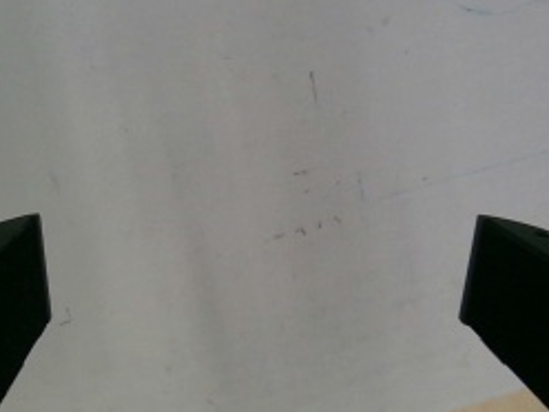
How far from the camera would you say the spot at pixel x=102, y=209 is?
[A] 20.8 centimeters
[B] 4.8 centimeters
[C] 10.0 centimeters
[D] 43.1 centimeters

[A]

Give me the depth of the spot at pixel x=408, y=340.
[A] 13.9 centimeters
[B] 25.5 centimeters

[B]

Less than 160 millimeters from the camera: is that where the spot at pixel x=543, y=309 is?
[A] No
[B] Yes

[B]

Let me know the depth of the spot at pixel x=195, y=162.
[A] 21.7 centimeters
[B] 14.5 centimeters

[A]

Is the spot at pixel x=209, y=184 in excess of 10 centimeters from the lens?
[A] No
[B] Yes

[B]

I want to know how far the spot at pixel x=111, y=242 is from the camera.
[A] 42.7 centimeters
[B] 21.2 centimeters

[B]

